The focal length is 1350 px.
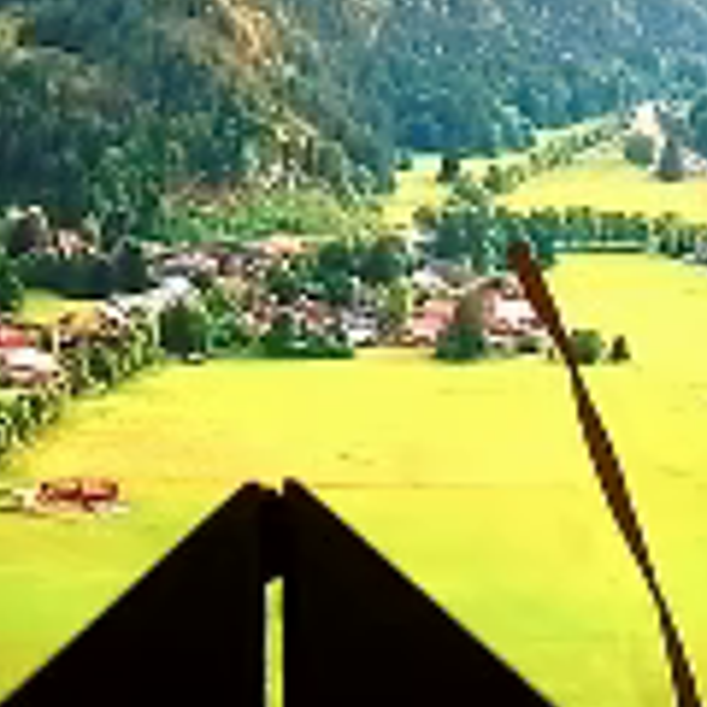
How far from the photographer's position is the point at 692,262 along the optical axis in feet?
2.08

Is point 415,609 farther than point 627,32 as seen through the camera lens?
No

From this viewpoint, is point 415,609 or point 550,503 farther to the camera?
point 550,503

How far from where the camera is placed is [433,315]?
0.62m

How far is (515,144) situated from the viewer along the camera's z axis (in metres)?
0.64

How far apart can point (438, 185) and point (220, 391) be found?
0.14m

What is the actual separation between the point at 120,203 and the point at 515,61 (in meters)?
0.20

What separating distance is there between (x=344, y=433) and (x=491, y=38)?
205 millimetres

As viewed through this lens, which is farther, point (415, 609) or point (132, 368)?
point (132, 368)

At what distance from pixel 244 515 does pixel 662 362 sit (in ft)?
1.59

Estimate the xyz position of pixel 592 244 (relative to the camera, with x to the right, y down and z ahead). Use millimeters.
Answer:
(110, -51, 635)

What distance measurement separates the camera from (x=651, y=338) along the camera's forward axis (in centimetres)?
62.1

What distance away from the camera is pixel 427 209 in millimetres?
632

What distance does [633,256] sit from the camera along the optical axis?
0.63m

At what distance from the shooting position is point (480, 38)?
0.65 metres

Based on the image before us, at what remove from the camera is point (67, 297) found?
614 mm

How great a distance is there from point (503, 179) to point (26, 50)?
0.23 metres

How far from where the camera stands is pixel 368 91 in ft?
2.10

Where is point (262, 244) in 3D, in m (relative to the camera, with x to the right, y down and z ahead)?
(-0.042, -0.050, 0.623)

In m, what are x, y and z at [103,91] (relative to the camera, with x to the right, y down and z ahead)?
(-0.118, -0.124, 0.628)

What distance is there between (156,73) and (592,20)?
210 mm
